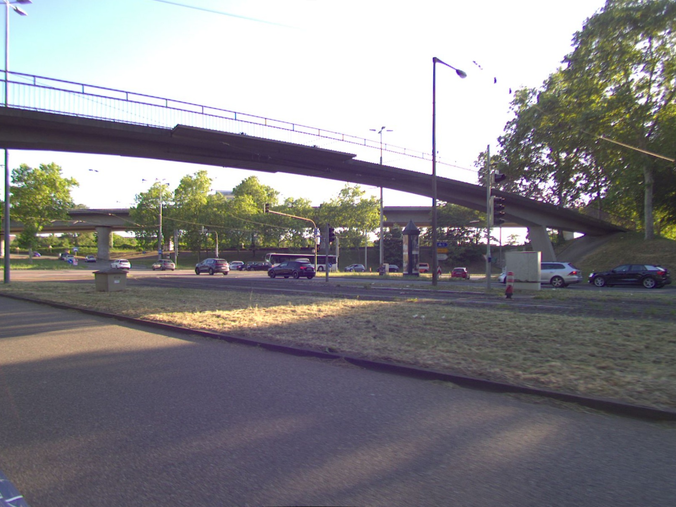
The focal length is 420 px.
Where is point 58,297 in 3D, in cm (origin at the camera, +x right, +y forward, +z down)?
(-1093, 1588, 168)

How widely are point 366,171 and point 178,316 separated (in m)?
15.3

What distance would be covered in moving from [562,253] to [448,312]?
38756mm

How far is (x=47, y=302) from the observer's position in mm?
13464

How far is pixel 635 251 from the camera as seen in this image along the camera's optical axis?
116 feet

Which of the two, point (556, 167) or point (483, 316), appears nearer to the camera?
point (483, 316)

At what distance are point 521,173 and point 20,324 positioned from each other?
146 feet

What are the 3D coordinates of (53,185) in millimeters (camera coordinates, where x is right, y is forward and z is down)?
(-45586, 65041, -10605)

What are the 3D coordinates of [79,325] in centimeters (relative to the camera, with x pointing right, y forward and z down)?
(-593, 935, 162)

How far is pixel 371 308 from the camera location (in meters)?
11.5

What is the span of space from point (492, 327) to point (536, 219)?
30.0 m

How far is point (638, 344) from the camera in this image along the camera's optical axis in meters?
6.90

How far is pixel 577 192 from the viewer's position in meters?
56.9

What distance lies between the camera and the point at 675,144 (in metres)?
32.3

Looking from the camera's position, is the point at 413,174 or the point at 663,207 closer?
the point at 413,174

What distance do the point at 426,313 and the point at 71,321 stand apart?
8.85 meters

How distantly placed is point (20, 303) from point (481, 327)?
14.7 meters

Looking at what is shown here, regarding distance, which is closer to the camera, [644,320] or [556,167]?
[644,320]

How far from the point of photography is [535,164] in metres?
46.9

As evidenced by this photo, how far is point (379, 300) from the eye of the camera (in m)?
15.0

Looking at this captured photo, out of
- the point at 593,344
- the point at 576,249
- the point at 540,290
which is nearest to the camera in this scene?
the point at 593,344

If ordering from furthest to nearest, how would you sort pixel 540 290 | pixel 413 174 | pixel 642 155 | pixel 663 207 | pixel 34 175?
pixel 34 175 > pixel 663 207 > pixel 642 155 > pixel 413 174 > pixel 540 290

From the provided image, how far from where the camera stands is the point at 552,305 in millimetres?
12823
